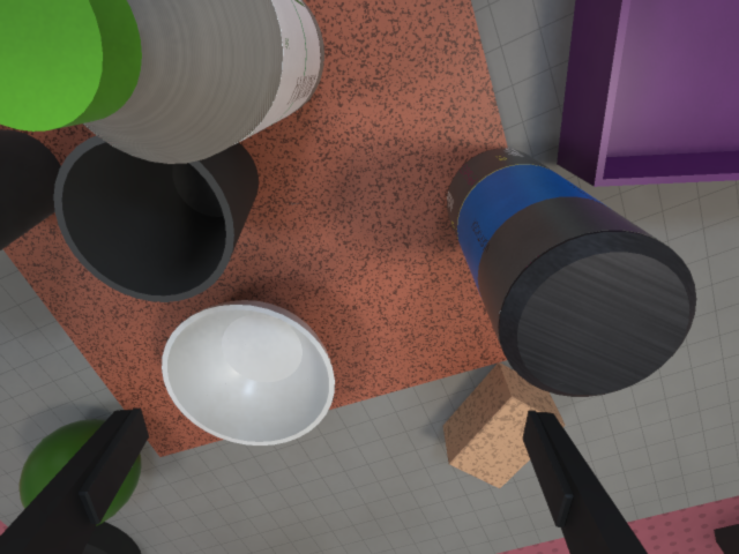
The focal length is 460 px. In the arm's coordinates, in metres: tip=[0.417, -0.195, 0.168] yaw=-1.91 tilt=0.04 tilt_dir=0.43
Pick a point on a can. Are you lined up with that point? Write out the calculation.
Can: at (567, 277)
Going straight down, the gripper lands at: (360, 245)
Offset right in the image ≈ 0.060 m
Offset up in the image ≈ 0.043 m (measured parallel to the ground, though from here the point appears below the landing spot)
Image right, in the arm's axes = (cos(yaw), sin(yaw)) = (cos(-1.91), sin(-1.91)) = (-0.333, -0.943)
Image up, in the arm's axes = (-sin(yaw), cos(yaw)) = (0.943, -0.333)
Move = offset right × image right + offset up × image up = 0.060 × (-0.333, -0.943) + 0.043 × (0.943, -0.333) = (0.021, -0.071) m
New position = tip + move = (0.417, -0.195) + (0.021, -0.071) = (0.438, -0.266) m
Distance to move = √(0.021² + (-0.071)²) = 0.074 m
Lined up (within 0.02 m)? 0.074 ≥ 0.02, so no
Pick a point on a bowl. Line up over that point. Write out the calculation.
Bowl: at (248, 373)
Going straight down, the gripper lands at: (360, 245)
Offset right in the image ≈ -0.073 m
Offset up in the image ≈ -0.088 m
Image right, in the arm's axes = (cos(yaw), sin(yaw)) = (cos(-1.91), sin(-1.91)) = (-0.333, -0.943)
Image up, in the arm's axes = (-sin(yaw), cos(yaw)) = (0.943, -0.333)
Move = offset right × image right + offset up × image up = -0.073 × (-0.333, -0.943) + (-0.088) × (0.943, -0.333) = (-0.059, 0.098) m
New position = tip + move = (0.417, -0.195) + (-0.059, 0.098) = (0.358, -0.097) m
Distance to move = √((-0.059)² + 0.098²) = 0.114 m
Lined up already (within 0.02 m)? 0.114 ≥ 0.02, so no
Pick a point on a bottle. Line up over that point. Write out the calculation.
Bottle: at (183, 76)
Going straight down, the gripper lands at: (360, 245)
Offset right in the image ≈ -0.031 m
Offset up in the image ≈ 0.091 m
Image right, in the arm's axes = (cos(yaw), sin(yaw)) = (cos(-1.91), sin(-1.91)) = (-0.333, -0.943)
Image up, in the arm's axes = (-sin(yaw), cos(yaw)) = (0.943, -0.333)
Move = offset right × image right + offset up × image up = -0.031 × (-0.333, -0.943) + 0.091 × (0.943, -0.333) = (0.096, -0.001) m
New position = tip + move = (0.417, -0.195) + (0.096, -0.001) = (0.513, -0.196) m
Distance to move = √(0.096² + (-0.001)²) = 0.096 m
Lined up already (within 0.02 m)? 0.096 ≥ 0.02, so no
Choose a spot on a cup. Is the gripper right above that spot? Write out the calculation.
Cup: at (154, 217)
Going straight down, the gripper lands at: (360, 245)
Offset right in the image ≈ -0.100 m
Offset up in the image ≈ 0.024 m
Image right, in the arm's axes = (cos(yaw), sin(yaw)) = (cos(-1.91), sin(-1.91)) = (-0.333, -0.943)
Image up, in the arm's axes = (-sin(yaw), cos(yaw)) = (0.943, -0.333)
Move = offset right × image right + offset up × image up = -0.100 × (-0.333, -0.943) + 0.024 × (0.943, -0.333) = (0.056, 0.086) m
New position = tip + move = (0.417, -0.195) + (0.056, 0.086) = (0.473, -0.109) m
Distance to move = √(0.056² + 0.086²) = 0.103 m
Lined up (within 0.02 m)? 0.103 ≥ 0.02, so no
